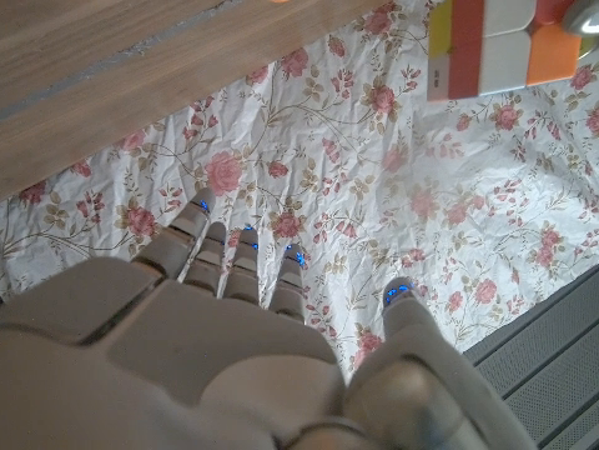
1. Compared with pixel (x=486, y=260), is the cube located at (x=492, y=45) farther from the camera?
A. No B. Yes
A
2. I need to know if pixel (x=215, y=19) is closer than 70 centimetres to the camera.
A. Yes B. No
A
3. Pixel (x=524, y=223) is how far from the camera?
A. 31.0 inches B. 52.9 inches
A
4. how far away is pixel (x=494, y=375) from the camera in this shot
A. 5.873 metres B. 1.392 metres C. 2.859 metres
B
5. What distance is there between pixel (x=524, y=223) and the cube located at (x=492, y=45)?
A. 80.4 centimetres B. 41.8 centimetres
A
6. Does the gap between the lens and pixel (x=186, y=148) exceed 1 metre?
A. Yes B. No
B
